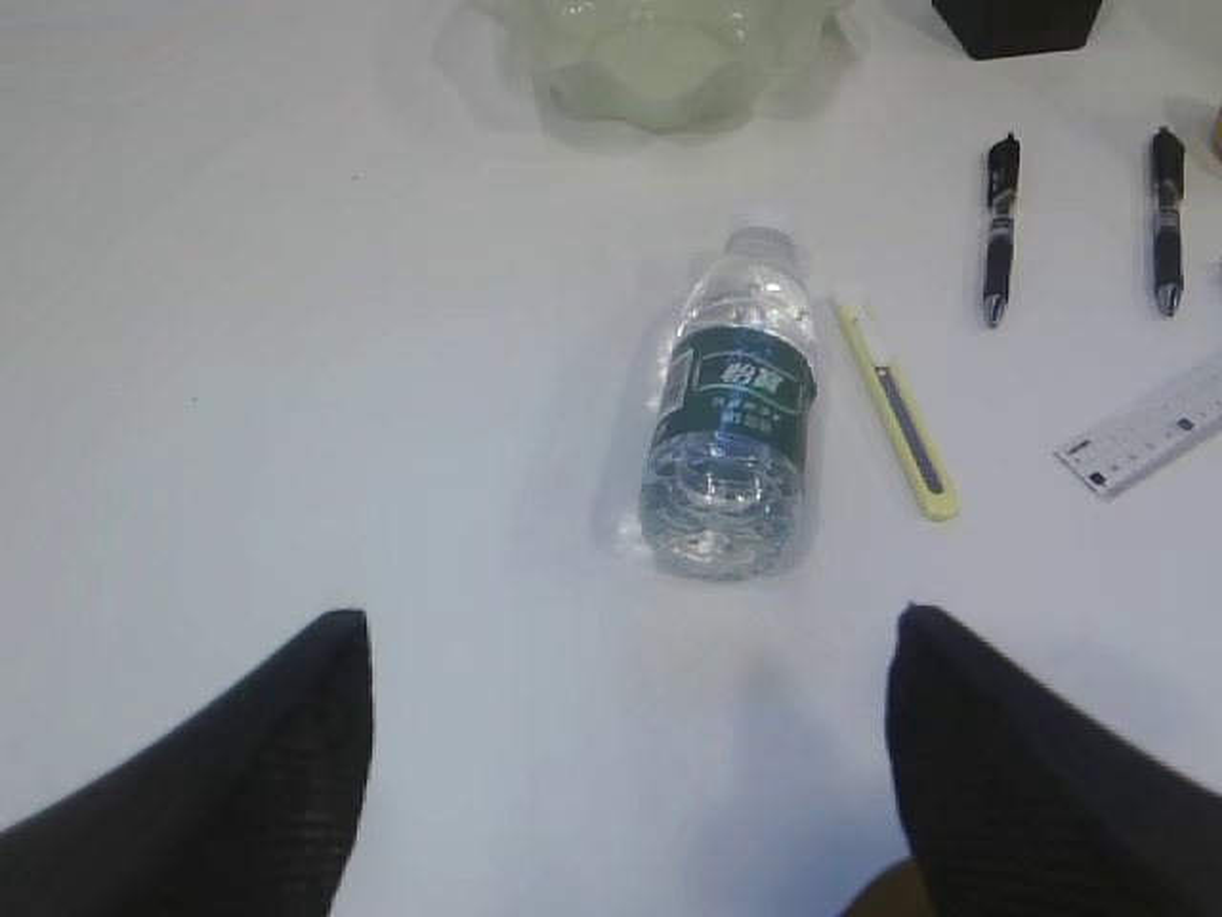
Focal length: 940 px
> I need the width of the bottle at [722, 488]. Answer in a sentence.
It's about 5.7 cm across.
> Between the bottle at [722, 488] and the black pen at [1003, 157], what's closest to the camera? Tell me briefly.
The bottle, I think.
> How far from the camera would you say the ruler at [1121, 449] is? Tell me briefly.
Maybe 40.3 cm.
